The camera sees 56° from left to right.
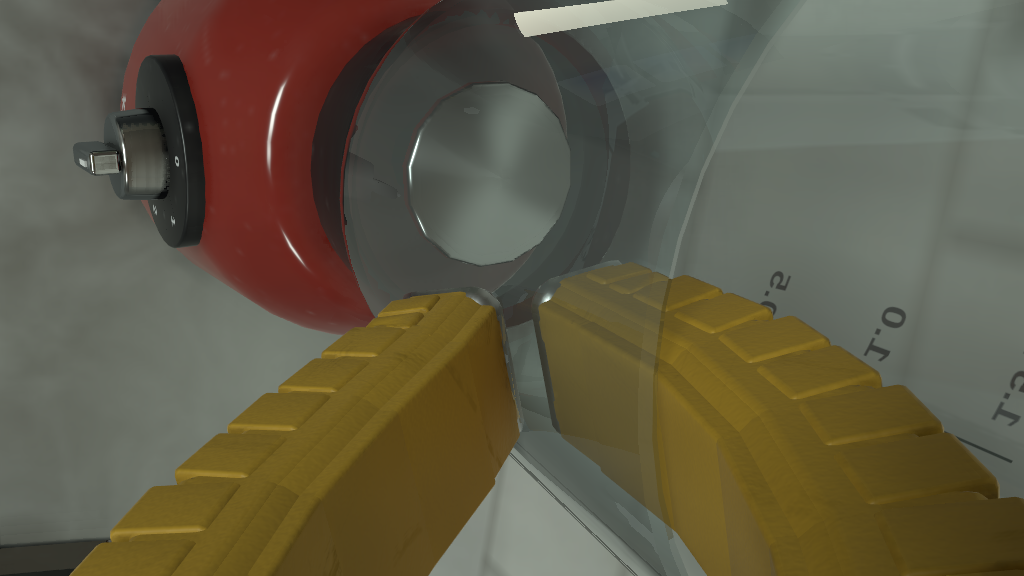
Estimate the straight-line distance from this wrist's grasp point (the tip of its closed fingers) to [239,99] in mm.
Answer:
195

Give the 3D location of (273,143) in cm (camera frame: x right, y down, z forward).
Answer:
(-7.9, -4.8, 31.6)

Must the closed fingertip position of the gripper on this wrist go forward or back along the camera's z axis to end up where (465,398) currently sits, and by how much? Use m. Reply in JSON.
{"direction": "back", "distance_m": 0.023}

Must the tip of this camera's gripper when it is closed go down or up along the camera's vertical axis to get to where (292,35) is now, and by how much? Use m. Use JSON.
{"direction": "up", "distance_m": 0.095}

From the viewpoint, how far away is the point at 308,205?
1.068 feet

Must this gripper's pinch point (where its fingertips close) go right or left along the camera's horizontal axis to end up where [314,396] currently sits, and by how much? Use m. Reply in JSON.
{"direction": "left", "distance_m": 0.030}

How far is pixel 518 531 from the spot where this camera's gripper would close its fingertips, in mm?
287

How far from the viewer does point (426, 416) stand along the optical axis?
13.5 cm

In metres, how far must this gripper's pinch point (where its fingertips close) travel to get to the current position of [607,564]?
0.236

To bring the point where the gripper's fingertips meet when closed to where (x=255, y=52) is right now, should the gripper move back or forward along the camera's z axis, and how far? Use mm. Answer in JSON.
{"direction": "forward", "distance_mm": 154}

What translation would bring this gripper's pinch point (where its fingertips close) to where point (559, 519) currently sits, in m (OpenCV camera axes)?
(0.017, 0.087, 0.242)

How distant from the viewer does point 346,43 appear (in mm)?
319

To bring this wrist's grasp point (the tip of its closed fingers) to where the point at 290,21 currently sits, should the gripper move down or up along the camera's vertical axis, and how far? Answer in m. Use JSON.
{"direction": "up", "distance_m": 0.101}

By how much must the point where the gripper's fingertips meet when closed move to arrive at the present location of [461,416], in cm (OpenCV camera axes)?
(-1.1, 0.8, -2.4)

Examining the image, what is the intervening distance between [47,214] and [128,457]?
0.124 m

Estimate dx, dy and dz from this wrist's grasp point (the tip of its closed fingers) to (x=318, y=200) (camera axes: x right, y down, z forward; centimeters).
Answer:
(-6.4, -4.0, 13.6)

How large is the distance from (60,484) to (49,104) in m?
0.176

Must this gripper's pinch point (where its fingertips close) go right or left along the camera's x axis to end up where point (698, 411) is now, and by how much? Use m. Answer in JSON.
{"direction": "right", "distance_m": 0.019}

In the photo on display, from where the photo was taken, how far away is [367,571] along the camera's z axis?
120mm

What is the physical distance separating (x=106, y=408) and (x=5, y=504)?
0.061 meters
